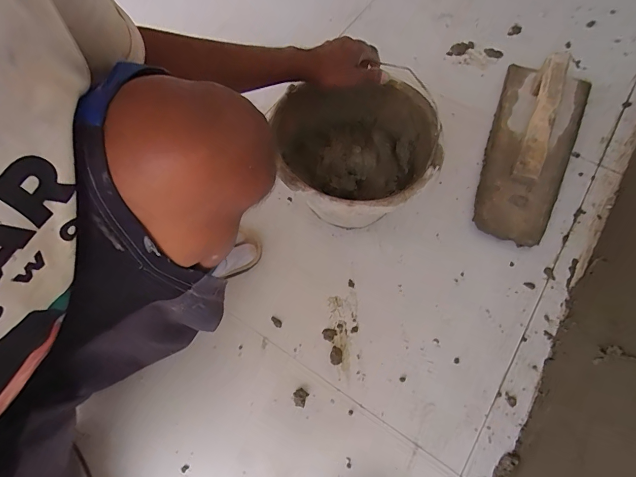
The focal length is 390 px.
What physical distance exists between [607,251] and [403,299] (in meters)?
0.34

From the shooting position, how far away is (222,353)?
1.923ft

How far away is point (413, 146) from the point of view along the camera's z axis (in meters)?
0.62

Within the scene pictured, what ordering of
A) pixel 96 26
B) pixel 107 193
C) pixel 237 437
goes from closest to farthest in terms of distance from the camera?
pixel 107 193, pixel 96 26, pixel 237 437

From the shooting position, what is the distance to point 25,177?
0.673 feet

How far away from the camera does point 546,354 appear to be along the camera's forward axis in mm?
576

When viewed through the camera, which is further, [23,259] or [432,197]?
[432,197]

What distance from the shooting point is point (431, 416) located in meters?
0.54

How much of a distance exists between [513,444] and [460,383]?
0.325 feet

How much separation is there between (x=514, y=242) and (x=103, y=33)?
2.038ft

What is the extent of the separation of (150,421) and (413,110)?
60.5cm

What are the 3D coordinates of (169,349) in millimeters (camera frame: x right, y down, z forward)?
(-177, 133, 460)

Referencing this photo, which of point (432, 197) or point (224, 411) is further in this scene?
point (432, 197)

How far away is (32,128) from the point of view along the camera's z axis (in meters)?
0.21

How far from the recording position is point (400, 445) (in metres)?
0.53

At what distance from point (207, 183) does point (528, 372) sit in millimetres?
547

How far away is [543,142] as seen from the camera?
665 mm

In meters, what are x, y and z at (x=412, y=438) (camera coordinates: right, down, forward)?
(0.130, 0.276, 0.533)

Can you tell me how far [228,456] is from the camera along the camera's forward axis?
0.53 m

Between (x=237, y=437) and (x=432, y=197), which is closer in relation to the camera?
(x=237, y=437)

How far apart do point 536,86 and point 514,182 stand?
218mm

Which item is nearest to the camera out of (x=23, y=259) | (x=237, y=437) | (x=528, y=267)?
(x=23, y=259)

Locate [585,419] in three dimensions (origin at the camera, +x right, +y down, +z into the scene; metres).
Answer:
(0.314, 0.212, 0.452)
